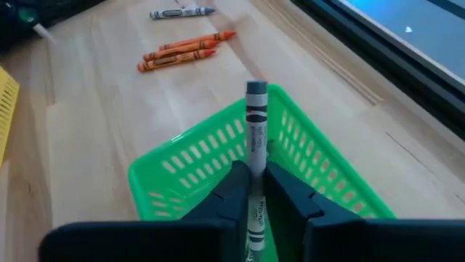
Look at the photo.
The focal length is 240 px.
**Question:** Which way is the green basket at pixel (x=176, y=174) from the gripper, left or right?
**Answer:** Left, no doubt.

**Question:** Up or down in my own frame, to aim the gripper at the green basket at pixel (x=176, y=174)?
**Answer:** To aim directly at the green basket at pixel (x=176, y=174), the end effector must shift, in its own frame, down.

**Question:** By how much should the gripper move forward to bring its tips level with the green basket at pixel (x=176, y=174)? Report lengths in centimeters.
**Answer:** About 4.9 cm along the axis.

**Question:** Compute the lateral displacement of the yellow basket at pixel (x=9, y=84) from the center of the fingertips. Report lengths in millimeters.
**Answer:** For the yellow basket at pixel (x=9, y=84): 285 mm left.

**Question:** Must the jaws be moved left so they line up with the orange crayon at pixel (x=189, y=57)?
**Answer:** Yep

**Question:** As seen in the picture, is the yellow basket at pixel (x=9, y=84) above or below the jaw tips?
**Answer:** The yellow basket at pixel (x=9, y=84) appears above the jaw tips in the picture.

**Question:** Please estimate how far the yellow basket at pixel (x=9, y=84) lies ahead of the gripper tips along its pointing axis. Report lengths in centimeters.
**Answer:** It's 18.6 cm.

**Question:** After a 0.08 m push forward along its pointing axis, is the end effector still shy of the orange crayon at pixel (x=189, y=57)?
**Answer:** Yep

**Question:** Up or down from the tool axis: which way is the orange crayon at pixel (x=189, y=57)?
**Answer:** For pointing at the orange crayon at pixel (x=189, y=57), the required vertical shift in the tool frame is up.

